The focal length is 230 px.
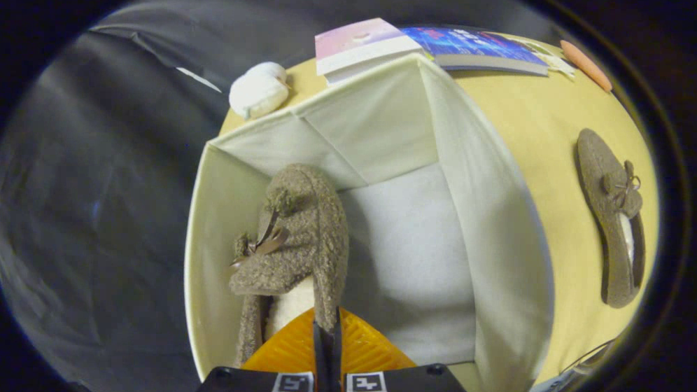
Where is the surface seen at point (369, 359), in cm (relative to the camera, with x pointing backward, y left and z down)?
(-7.5, -1.1, 7.9)

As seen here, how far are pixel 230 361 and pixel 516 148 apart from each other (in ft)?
1.301

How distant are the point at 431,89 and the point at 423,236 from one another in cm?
16.2

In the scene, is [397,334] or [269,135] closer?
[269,135]

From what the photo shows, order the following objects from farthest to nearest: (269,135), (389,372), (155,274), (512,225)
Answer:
1. (155,274)
2. (269,135)
3. (512,225)
4. (389,372)

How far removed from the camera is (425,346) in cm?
17.5

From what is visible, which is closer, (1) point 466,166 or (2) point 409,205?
(1) point 466,166

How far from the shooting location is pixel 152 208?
419 millimetres

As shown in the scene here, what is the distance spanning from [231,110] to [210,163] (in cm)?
49.2

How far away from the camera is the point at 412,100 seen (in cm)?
14.9

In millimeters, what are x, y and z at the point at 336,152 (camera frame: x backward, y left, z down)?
(-197, 9, -43)

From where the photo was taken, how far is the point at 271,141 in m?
0.173

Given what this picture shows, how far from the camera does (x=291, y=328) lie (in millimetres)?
99

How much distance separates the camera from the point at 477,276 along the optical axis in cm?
16.2

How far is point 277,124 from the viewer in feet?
0.506

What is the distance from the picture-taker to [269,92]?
397 mm

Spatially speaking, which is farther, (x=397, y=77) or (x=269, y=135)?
(x=269, y=135)

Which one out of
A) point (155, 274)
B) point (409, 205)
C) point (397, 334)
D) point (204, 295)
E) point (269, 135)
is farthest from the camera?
point (155, 274)

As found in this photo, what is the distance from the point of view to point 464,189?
161 millimetres

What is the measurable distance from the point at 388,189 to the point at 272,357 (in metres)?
0.225

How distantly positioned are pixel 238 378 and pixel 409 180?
0.253 metres

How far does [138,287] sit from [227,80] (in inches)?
31.07

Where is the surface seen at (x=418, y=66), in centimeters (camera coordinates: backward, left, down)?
(-11.8, -4.5, -9.5)
